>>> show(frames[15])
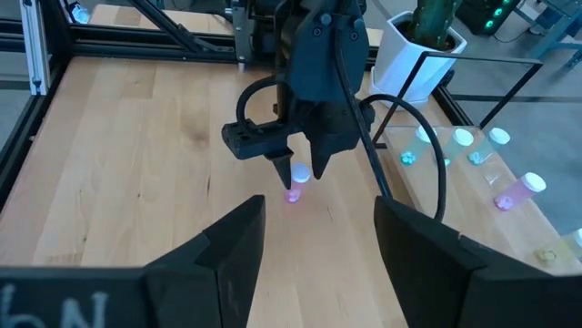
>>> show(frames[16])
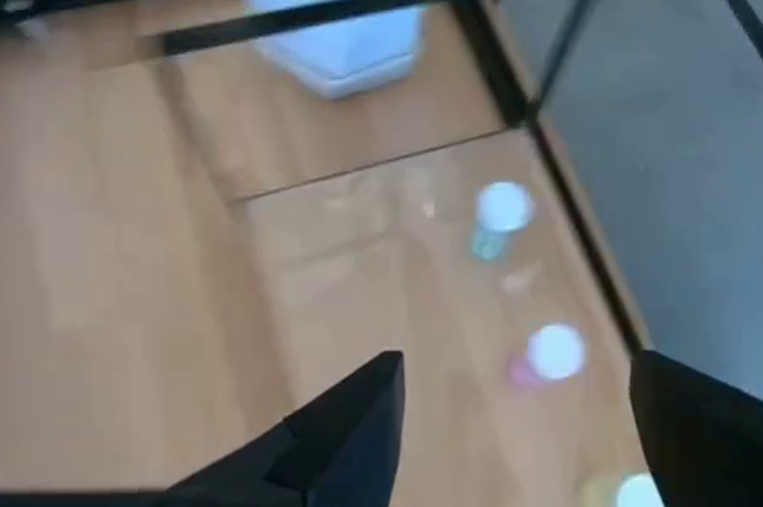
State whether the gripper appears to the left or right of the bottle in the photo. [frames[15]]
left

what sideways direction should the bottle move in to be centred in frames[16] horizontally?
left

